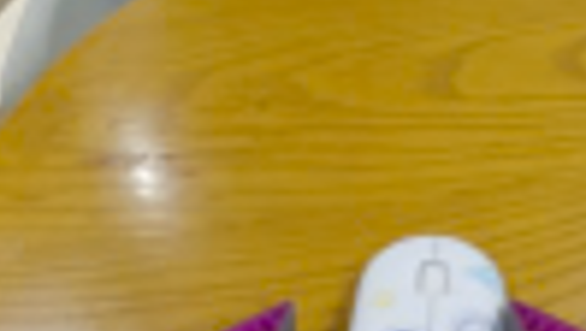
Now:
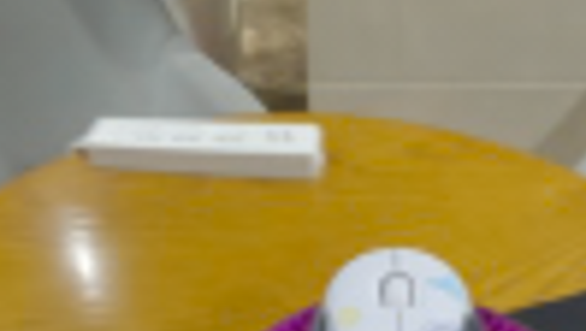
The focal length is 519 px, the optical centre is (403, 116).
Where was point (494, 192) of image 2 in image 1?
out of view
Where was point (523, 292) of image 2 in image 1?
out of view
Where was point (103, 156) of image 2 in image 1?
out of view
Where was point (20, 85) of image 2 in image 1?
out of view
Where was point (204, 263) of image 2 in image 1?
out of view
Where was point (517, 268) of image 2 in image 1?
out of view
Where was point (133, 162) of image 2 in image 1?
out of view
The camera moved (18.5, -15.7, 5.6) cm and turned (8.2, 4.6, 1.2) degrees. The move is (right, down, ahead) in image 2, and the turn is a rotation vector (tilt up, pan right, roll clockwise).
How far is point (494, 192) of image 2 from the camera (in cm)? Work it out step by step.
In image 1: out of view, so can't triangulate
Estimated depth: about 46.5 cm
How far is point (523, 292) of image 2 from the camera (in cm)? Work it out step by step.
In image 1: out of view, so can't triangulate
Estimated depth: about 36.8 cm
